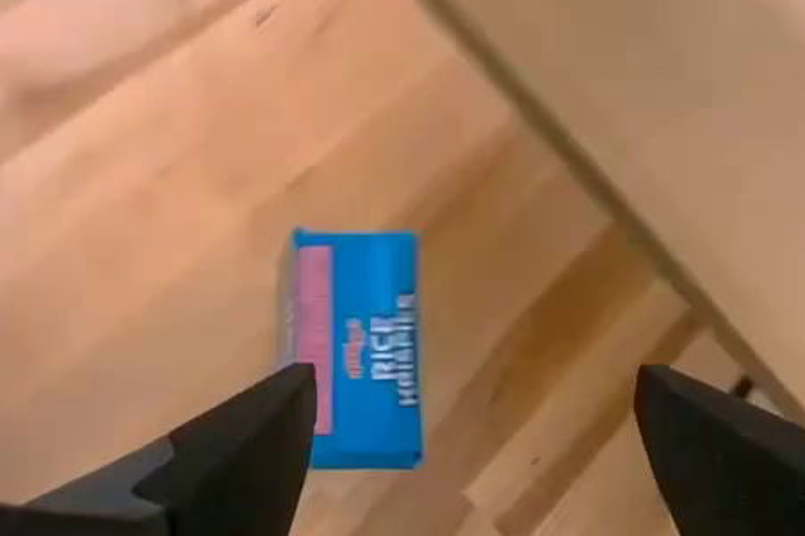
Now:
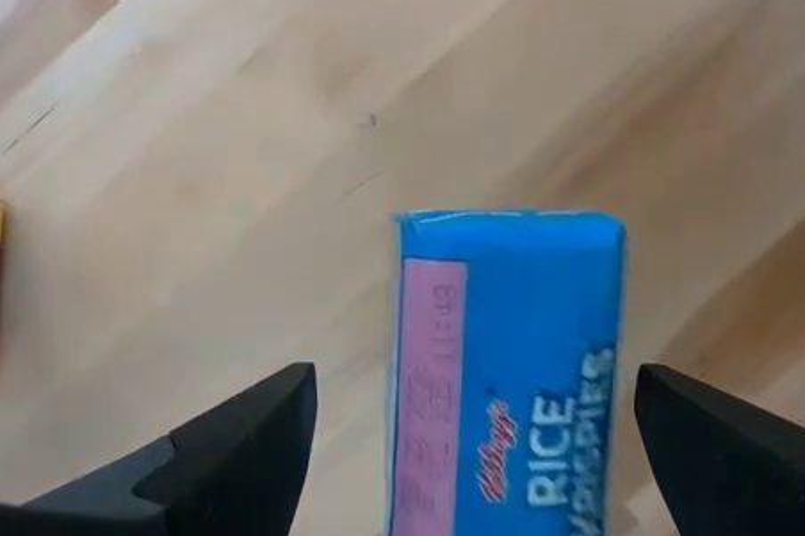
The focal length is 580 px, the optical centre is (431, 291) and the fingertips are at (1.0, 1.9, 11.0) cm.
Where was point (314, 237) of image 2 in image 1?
[211, 298]
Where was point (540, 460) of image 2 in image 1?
[378, 353]
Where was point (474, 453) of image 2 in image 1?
[342, 350]
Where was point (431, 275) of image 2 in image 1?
[313, 254]
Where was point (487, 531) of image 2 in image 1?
[357, 392]
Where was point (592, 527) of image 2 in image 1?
[410, 396]
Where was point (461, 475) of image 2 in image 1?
[335, 364]
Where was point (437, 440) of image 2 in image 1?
[320, 344]
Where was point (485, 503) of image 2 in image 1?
[350, 379]
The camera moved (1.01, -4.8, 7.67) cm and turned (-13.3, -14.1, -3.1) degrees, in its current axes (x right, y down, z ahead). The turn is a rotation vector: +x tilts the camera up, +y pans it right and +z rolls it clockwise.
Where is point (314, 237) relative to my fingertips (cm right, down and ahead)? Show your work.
Match in image 1: (211, 298)
Lens distortion: small
Without the rotation = (211, 298) rotated by (13.3, 14.1, 3.1) degrees = (364, 156)
Parallax in y = 156 − 237 = -81 px
Pixels from centre = 156 − 291 = -135 px
Depth = (focal length × move down − pixels from centre × move ahead) ÷ parallax = (580 × (-4.8) − (-135) × 7.67) ÷ (-81) = (-2784 − (-1035.45)) ÷ (-81) = -1748.55 ÷ (-81) = 21.6 cm
Right of the camera = (x − centre x) × depth ÷ focal length = (314 − 431) × 21.6 ÷ 580 = -4.4 cm
Down from the camera = (y − centre y) × depth ÷ focal length = (237 − 291) × 21.6 ÷ 580 = -2.0 cm
Offset = (right, down, depth) − fingertips = (-4.4, -2.0, 21.6) − (1.0, 1.9, 11.0) = (-5.4, -3.9, 10.6) cm
If I closed now, would that point be between the fingertips? no
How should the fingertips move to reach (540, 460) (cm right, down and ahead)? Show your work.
Match in image 1: (378, 353)
Lens distortion: small
Without the rotation = (378, 353) rotated by (13.3, 14.1, 3.1) degrees = (523, 218)
Parallax in y = 218 − 460 = -242 px
Pixels from centre = 218 − 291 = -73 px
Depth = (focal length × move down − pixels from centre × move ahead) ÷ parallax = (580 × (-4.8) − (-73) × 7.67) ÷ (-242) = (-2784 − (-559.91)) ÷ (-242) = -2224.09 ÷ (-242) = 9.2 cm
Right of the camera = (x − centre x) × depth ÷ focal length = (540 − 431) × 9.2 ÷ 580 = 1.7 cm
Down from the camera = (y − centre y) × depth ÷ focal length = (460 − 291) × 9.2 ÷ 580 = 2.7 cm
Offset = (right, down, depth) − fingertips = (1.7, 2.7, 9.2) − (1.0, 1.9, 11.0) = (0.7, 0.8, -1.8) cm
If I closed now, would that point be between the fingertips? yes
